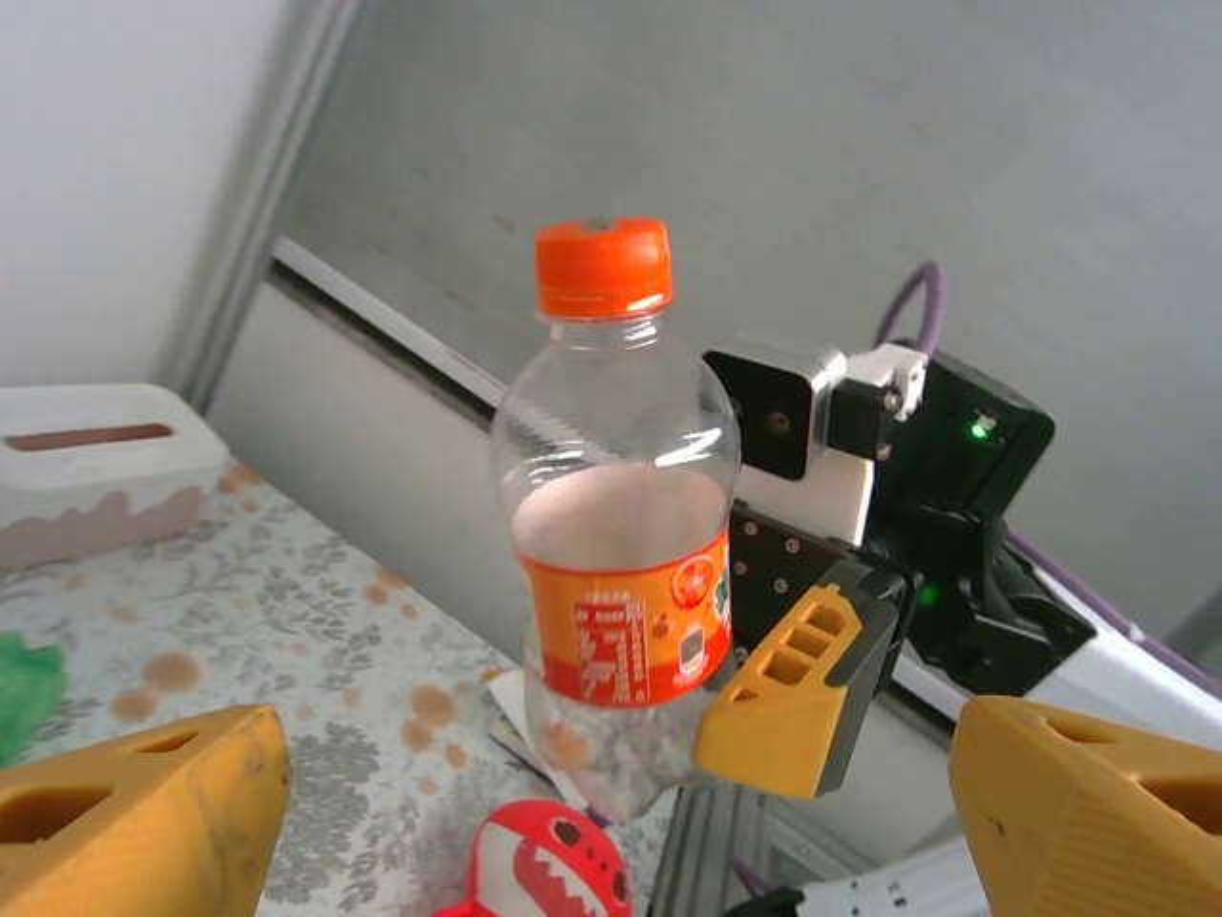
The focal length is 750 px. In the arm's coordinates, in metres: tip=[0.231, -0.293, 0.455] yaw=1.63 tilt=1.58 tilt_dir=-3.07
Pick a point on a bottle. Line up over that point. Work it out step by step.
Bottle: pixel (615, 554)
Spot straight below the gripper: below the image
Gap right in the image ≈ 0.009 m
Gap up in the image ≈ 0.075 m
Image right, in the arm's axes = (cos(yaw), sin(yaw)) = (cos(1.63), sin(1.63)) = (-0.059, 0.998)
Image up, in the arm's axes = (-sin(yaw), cos(yaw)) = (-0.998, -0.059)
Move = gap right · image right + gap up · image up = 0.009 · (-0.059, 0.998) + 0.075 · (-0.998, -0.059) = (-0.075, 0.005) m
New position = tip + move = (0.231, -0.293) + (-0.075, 0.005) = (0.156, -0.288) m
Distance to move = √((-0.075)² + 0.005²) = 0.075 m
Lined up already (within 0.02 m)? 0.075 ≥ 0.02, so no
